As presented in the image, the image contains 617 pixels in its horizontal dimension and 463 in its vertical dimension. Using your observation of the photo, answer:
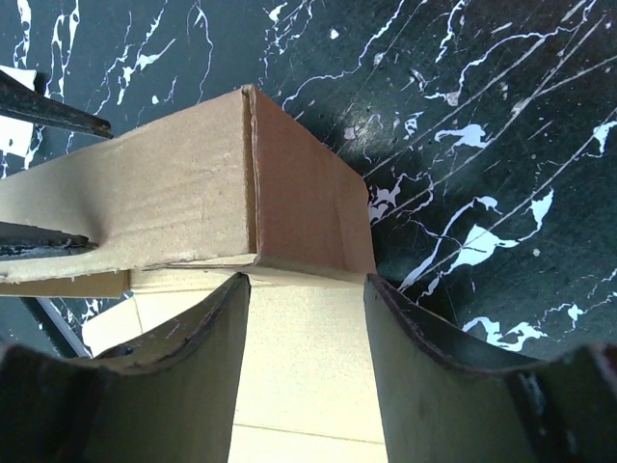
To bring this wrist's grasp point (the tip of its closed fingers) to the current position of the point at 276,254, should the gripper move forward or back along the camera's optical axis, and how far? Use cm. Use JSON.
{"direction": "back", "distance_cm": 4.1}

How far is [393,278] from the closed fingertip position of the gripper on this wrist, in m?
0.056

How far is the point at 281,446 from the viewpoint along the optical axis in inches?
8.91

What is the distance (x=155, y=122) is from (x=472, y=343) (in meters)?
0.117

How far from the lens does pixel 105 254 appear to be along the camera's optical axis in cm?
13.4

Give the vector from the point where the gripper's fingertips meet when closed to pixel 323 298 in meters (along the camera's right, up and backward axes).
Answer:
(0.008, -0.014, -0.051)

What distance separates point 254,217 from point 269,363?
0.140 meters

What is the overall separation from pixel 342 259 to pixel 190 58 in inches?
6.41

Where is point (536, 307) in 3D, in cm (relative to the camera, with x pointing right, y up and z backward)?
(9.6, -3.1, -16.0)

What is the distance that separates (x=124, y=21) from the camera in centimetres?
24.4

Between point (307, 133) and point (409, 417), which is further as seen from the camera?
point (307, 133)

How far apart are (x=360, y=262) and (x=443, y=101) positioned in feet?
0.263

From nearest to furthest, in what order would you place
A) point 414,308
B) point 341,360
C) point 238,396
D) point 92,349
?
point 414,308 < point 341,360 < point 238,396 < point 92,349

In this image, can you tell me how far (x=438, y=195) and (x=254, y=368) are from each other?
0.144 m

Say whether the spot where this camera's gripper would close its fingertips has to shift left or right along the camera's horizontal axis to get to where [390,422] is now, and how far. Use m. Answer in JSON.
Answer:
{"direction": "right", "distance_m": 0.023}

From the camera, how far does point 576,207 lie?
149mm

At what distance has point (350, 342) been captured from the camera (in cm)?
19.7

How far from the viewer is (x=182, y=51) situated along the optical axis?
226mm

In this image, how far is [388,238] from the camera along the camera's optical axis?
0.606 feet

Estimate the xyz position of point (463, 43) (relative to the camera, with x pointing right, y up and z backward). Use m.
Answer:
(0.064, 0.082, -0.159)

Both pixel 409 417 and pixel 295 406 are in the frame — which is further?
pixel 295 406

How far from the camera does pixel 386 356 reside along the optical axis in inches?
4.21

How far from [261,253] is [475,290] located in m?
0.111

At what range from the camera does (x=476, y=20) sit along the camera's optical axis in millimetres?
156

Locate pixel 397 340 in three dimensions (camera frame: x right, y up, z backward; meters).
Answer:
(0.021, -0.026, -0.093)

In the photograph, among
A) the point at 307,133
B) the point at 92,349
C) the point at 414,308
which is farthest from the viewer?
the point at 92,349

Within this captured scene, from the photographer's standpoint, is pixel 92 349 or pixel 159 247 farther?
pixel 92 349
